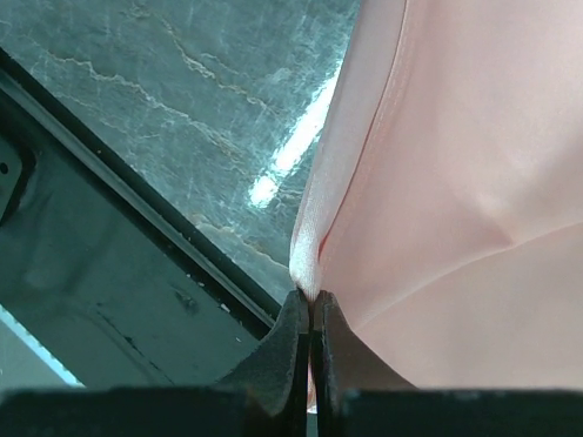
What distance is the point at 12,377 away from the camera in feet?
1.038

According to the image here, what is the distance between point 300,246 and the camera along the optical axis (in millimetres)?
140

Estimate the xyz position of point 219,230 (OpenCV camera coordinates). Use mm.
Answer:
(-35, 6, 229)

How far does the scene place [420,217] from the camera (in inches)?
6.64

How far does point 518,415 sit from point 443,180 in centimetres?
14.6

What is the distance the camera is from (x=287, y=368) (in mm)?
85

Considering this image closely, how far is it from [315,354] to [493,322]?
0.108m

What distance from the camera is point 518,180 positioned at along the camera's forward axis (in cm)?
16.2

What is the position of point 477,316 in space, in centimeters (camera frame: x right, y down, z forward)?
(7.5, 3.9, 17.8)

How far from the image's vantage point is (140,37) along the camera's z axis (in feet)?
0.722

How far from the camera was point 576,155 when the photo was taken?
0.513ft

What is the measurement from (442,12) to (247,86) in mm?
86

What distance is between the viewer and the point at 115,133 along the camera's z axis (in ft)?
0.781

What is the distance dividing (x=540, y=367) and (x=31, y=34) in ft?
0.935

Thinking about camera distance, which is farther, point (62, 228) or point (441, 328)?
point (62, 228)

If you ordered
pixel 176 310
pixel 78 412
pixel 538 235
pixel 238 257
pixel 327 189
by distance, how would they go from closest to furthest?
pixel 78 412 < pixel 327 189 < pixel 538 235 < pixel 238 257 < pixel 176 310

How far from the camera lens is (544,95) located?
156 mm

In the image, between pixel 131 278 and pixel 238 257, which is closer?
pixel 238 257

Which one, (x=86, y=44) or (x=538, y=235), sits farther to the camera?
(x=86, y=44)

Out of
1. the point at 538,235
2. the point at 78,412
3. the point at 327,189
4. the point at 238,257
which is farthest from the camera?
the point at 238,257

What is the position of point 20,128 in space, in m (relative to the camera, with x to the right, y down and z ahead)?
(-0.147, -0.049, 0.260)

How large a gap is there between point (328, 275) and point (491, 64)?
95 millimetres

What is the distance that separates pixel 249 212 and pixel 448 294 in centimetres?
9.8
